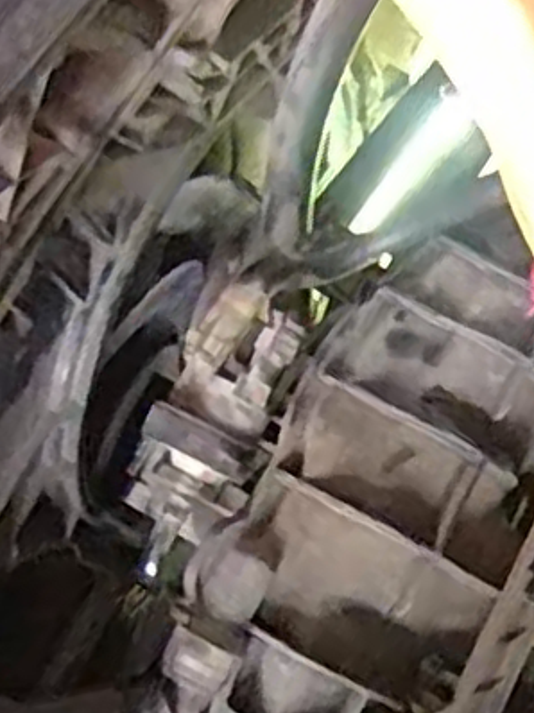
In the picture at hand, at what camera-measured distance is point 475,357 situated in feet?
1.417

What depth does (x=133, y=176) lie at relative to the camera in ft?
1.752

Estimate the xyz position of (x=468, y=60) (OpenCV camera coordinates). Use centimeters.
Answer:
(6.2, -9.2, 32.0)

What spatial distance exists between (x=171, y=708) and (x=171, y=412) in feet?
0.355

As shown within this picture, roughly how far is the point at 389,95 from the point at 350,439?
50.4cm

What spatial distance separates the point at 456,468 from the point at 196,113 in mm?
211

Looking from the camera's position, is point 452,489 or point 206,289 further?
point 206,289

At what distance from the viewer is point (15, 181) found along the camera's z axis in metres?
0.443

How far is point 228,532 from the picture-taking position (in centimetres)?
41.8

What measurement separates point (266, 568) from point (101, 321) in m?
0.205

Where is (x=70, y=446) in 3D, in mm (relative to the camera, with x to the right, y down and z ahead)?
(-107, 50, 598)

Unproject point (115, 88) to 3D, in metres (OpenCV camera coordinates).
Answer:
(-0.065, -0.116, 0.465)

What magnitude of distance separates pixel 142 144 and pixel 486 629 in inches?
10.26

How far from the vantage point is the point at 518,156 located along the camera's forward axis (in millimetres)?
330

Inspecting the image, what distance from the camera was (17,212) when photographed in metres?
0.455

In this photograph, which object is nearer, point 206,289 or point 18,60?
point 18,60

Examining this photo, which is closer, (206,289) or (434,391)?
(434,391)

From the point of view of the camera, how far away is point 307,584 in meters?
0.416

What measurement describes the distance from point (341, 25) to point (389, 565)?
0.241 m

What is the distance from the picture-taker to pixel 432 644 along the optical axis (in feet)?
1.403

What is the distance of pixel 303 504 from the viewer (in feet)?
1.382
